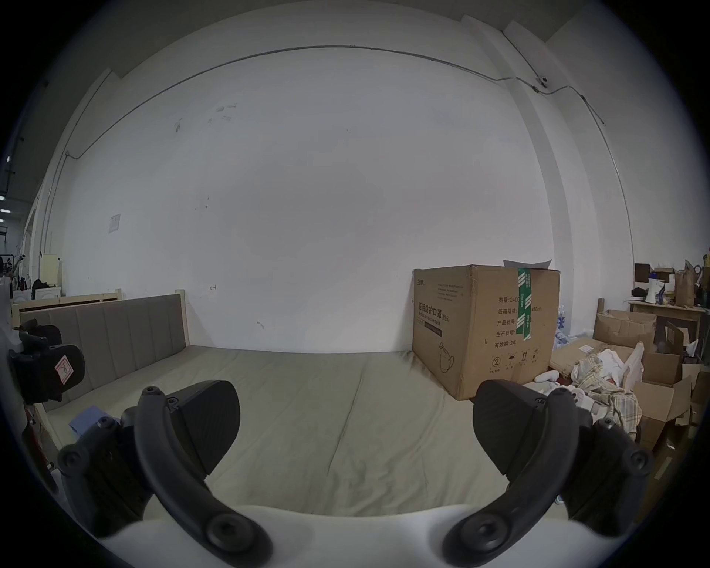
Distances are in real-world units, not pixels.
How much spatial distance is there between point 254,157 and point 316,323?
1.172 m

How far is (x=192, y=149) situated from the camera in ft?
3.574

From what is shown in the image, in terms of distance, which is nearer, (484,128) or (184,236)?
(184,236)

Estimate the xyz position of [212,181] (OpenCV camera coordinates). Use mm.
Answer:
(-982, -714, 1122)

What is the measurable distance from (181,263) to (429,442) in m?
1.654

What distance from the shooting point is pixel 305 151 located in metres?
1.169

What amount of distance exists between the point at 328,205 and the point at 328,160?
316 mm

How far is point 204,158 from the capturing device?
3.630 feet

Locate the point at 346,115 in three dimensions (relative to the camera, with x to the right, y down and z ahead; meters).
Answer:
(-0.058, -1.201, 1.178)

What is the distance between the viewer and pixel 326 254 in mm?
1201

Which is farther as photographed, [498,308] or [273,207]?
[273,207]

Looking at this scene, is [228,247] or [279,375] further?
[228,247]

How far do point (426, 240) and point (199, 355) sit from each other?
154.6 cm

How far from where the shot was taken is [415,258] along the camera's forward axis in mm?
1239

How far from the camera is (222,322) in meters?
1.161

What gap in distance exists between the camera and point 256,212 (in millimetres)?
1159

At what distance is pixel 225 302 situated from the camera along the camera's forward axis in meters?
1.160
